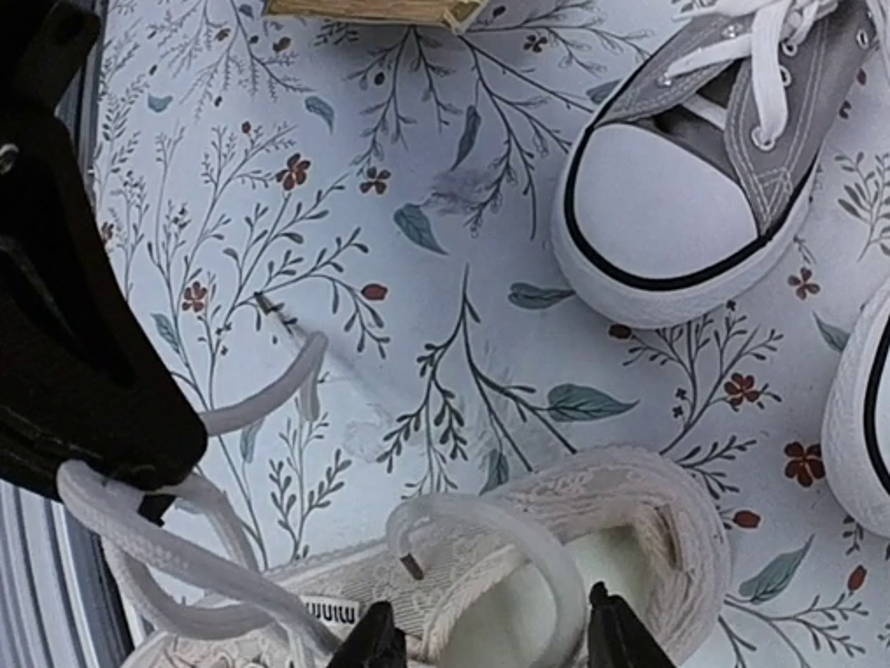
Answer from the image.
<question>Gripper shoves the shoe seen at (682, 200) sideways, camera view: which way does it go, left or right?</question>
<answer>right</answer>
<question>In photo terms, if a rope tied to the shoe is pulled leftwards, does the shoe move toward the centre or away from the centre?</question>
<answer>toward the centre</answer>
